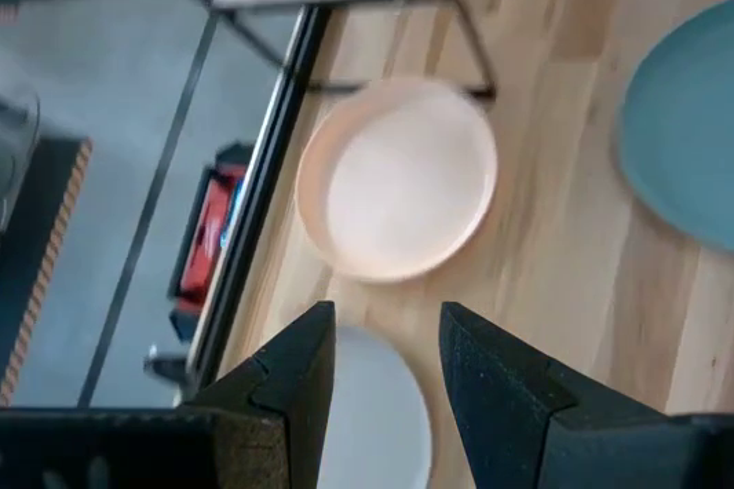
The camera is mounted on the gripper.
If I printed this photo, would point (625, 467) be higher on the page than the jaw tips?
No.
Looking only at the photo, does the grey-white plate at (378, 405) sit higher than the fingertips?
No.
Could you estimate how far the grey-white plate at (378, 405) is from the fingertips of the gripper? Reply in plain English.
Distance from the fingertips to the grey-white plate at (378, 405): 11.1 inches.
